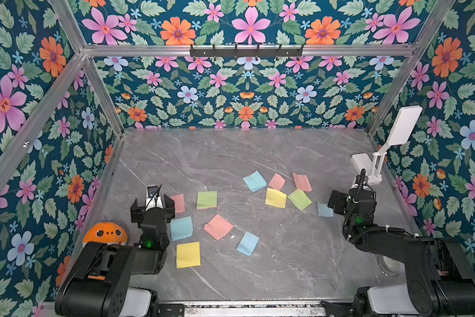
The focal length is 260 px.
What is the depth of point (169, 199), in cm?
85.9
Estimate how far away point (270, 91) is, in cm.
110.7
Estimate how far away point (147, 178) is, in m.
1.064
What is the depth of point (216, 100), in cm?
114.6
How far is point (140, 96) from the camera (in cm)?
112.4
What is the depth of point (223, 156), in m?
1.134
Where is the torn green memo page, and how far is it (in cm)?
(298, 197), 100.6 cm
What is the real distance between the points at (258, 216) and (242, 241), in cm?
11.1
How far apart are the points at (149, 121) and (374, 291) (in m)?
1.054
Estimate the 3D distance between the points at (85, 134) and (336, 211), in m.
0.959
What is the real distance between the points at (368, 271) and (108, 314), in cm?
77.3
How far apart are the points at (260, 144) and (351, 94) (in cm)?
43.6
